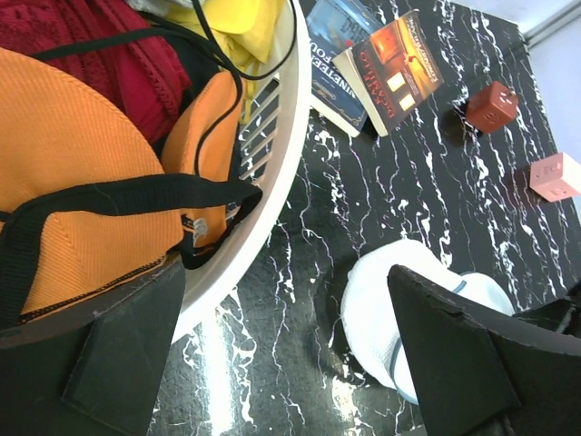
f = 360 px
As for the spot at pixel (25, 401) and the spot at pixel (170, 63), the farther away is the spot at pixel (170, 63).
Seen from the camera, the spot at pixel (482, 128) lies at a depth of 24.5 inches.
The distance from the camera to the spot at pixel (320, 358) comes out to 15.8 inches.
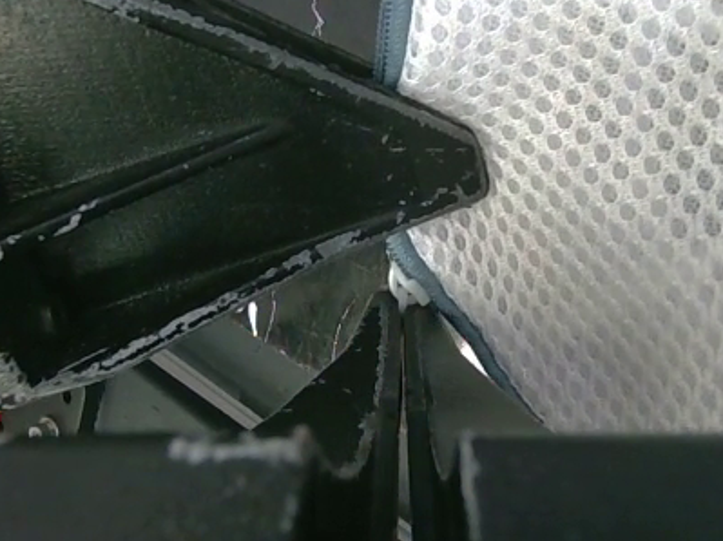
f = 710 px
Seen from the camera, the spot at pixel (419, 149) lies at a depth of 4.5 inches.
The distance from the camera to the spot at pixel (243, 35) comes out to 4.0 inches.
